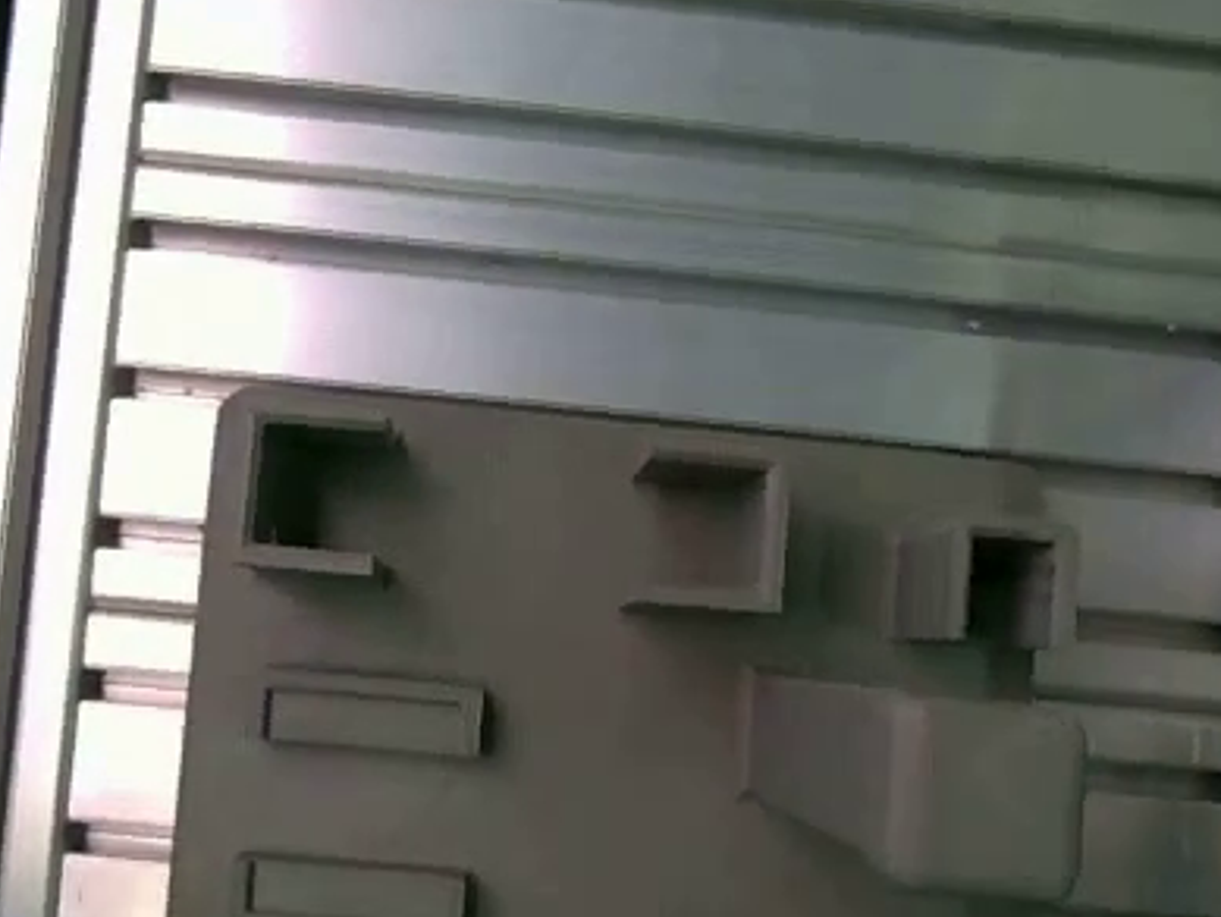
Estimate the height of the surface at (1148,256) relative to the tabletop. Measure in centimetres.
0.0
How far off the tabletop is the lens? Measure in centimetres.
32.2
